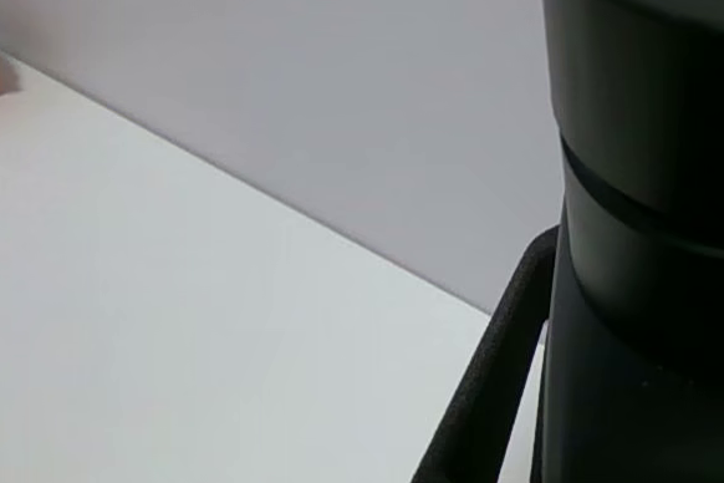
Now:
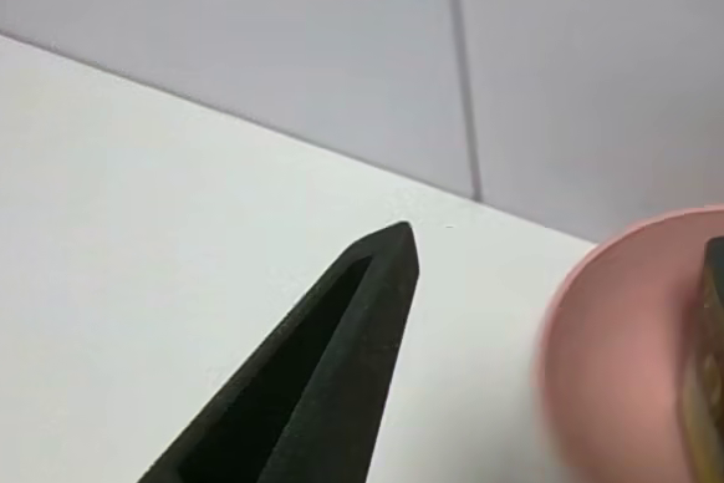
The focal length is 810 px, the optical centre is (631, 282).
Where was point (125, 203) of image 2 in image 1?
[166, 305]
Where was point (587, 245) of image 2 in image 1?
hidden
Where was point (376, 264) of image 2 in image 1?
on the gripper
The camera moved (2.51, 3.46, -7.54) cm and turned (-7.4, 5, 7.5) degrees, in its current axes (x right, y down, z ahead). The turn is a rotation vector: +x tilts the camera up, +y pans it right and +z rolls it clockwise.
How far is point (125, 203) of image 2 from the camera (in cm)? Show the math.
Match in image 1: (166, 305)
Lens distortion: small
Without the rotation = (166, 305) rotated by (7.4, -5, -7.5) degrees = (68, 268)
Parallax in y = 268 − 203 = 65 px
Pixels from centre = 268 − 282 = -14 px
Depth = (focal length × move down − pixels from centre × move ahead) / parallax = (810 × 3.46 − (-14) × (-7.54)) / 65 = (2802.6 − 105.56) / 65 = 2697.04 / 65 = 41.5 cm
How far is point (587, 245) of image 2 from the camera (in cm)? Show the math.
Match in image 1: hidden, so can't triangulate
Depth ≈ 40.6 cm
